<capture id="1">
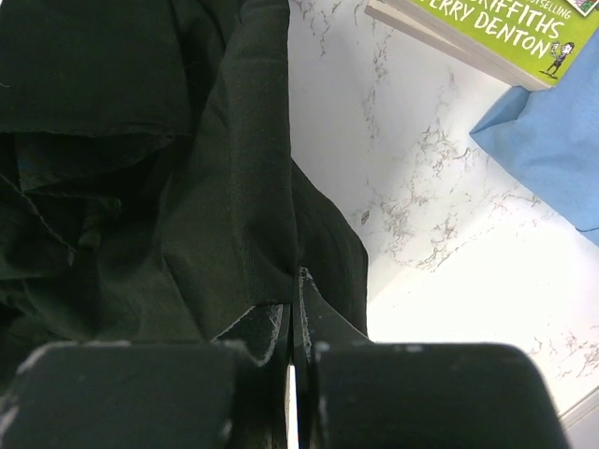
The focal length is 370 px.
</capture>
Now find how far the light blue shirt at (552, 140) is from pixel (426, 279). Close to 14.8cm.
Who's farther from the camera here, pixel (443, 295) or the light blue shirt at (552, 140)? Pixel (443, 295) is further.
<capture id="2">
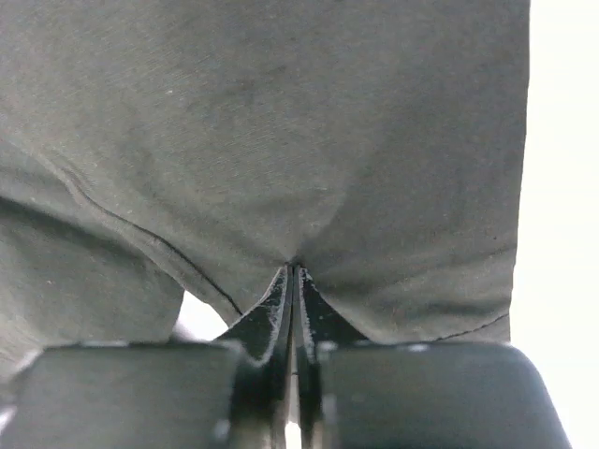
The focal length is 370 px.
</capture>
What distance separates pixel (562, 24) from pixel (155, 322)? Somewhere around 16.7cm.
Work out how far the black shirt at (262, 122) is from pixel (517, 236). approx 9.5cm
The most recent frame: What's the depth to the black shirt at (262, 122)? Approximately 10.6cm.
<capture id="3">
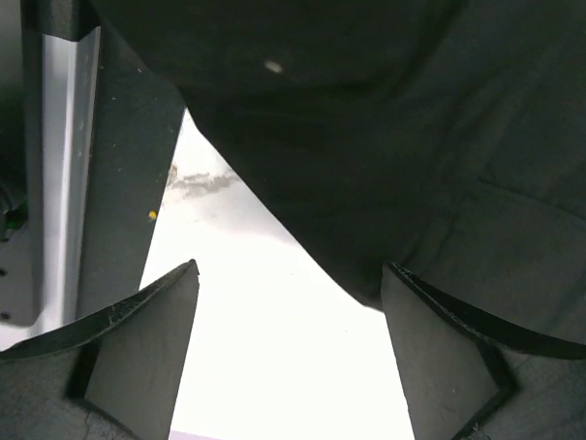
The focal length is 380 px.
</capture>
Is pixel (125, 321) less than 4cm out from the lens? Nope
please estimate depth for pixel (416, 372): Maybe 11.0cm.
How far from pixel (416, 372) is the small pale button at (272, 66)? Best guess: 10.7cm.
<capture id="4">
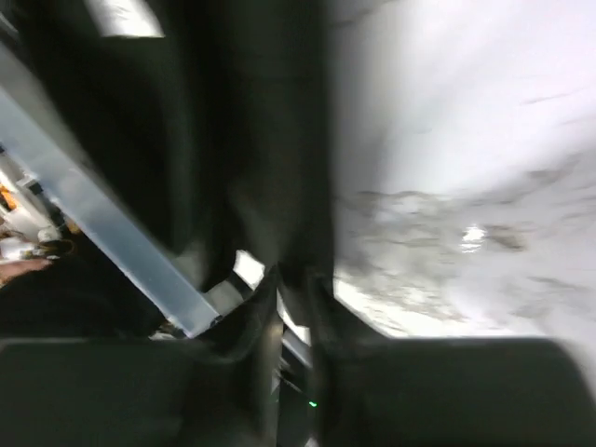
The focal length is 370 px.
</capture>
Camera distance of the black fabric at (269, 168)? Looks like 15.5cm.
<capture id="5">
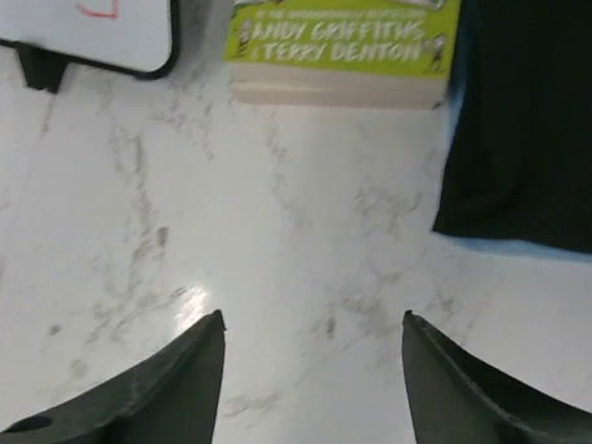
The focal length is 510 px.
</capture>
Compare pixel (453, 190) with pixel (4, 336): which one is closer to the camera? Pixel (453, 190).
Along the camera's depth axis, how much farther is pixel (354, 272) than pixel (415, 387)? Looks like 19.2cm.
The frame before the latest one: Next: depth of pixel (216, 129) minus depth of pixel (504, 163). Pixel (216, 129) is 6.2cm farther back.
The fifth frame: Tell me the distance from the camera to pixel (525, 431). Approximately 6.3cm.
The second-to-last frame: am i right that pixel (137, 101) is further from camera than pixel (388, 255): Yep
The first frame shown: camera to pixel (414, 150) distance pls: It's roughly 30.2cm from the lens.
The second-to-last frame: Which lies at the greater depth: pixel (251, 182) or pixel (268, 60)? Pixel (251, 182) is further.
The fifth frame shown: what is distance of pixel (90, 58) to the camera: Close to 34.4cm.
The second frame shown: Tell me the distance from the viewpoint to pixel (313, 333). Close to 8.2cm.
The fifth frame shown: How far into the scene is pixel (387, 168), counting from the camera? Pixel (387, 168) sits about 32.3cm away.
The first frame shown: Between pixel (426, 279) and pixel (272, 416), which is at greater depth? pixel (426, 279)
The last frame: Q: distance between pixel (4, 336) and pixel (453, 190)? Looks like 31.9cm.
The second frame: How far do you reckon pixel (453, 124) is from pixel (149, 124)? Close to 8.9cm.
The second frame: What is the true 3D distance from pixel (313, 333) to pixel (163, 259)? 8.0cm
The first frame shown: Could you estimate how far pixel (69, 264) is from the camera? Approximately 33.0cm.
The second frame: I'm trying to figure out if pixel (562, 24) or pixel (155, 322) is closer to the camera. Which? Looks like pixel (562, 24).
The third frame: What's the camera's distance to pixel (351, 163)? The depth is 15.2cm.
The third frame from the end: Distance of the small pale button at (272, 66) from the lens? Somewhere near 12.8cm.
